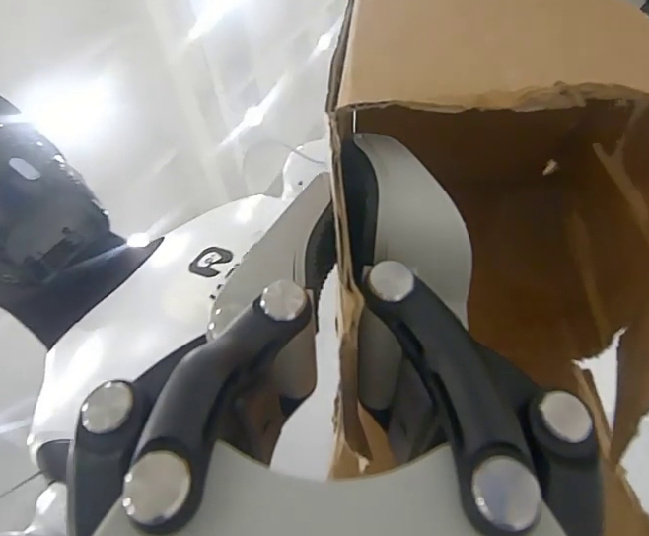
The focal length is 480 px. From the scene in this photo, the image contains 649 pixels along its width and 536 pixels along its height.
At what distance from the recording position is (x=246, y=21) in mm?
4193

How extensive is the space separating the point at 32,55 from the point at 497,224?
12.421ft

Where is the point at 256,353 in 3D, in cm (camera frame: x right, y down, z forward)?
(-1.0, 1.4, 8.1)

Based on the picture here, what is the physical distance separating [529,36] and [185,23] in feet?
14.199

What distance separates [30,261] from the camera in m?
0.456

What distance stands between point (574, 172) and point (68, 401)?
0.389 m

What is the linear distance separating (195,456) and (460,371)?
4.0 cm

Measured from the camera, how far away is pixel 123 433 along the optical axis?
0.074 metres

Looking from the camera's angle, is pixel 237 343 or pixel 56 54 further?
pixel 56 54

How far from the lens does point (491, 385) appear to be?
7.5 cm

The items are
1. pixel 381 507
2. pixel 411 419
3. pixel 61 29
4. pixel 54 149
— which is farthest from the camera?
pixel 61 29

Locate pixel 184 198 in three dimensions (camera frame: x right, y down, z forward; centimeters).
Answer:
(-126.5, -63.7, 445.2)

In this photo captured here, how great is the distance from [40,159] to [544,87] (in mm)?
512

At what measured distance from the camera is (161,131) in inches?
157.16

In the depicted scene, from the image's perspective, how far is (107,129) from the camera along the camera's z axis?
3.625 metres

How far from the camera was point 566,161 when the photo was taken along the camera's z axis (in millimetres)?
168

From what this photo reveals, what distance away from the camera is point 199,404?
74 millimetres

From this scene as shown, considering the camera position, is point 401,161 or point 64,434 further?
point 64,434

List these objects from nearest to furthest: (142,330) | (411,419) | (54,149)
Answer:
1. (411,419)
2. (142,330)
3. (54,149)

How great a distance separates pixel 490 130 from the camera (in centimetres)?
17.0

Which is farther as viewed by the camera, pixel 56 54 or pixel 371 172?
pixel 56 54

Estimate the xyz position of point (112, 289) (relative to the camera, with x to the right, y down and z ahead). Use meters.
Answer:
(-0.194, 0.021, 0.453)

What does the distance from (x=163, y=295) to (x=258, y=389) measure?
311mm
